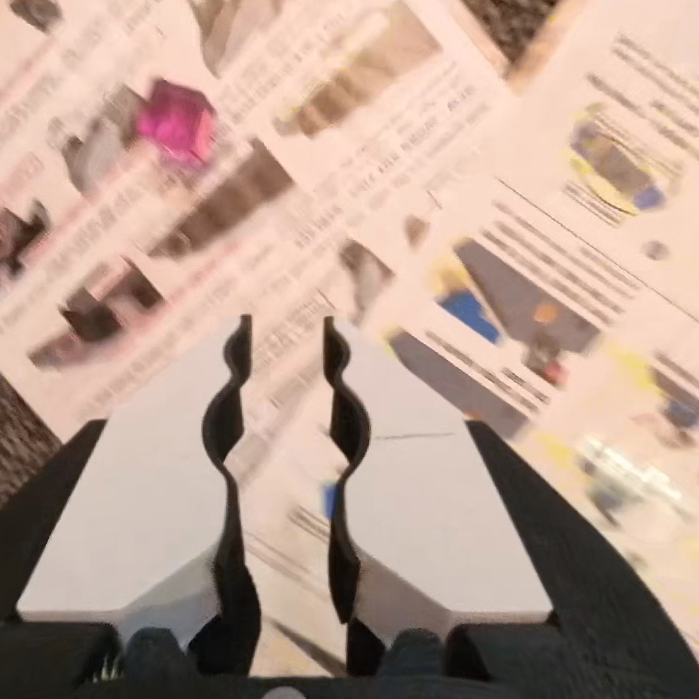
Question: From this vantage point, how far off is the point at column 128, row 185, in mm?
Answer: 244

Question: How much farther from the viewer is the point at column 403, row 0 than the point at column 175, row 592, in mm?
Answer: 173

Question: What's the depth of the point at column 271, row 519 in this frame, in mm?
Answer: 261

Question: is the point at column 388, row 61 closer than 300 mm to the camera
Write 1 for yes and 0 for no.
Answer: 1

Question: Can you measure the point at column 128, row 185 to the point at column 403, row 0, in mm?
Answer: 152

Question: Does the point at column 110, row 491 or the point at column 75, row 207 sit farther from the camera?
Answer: point at column 75, row 207

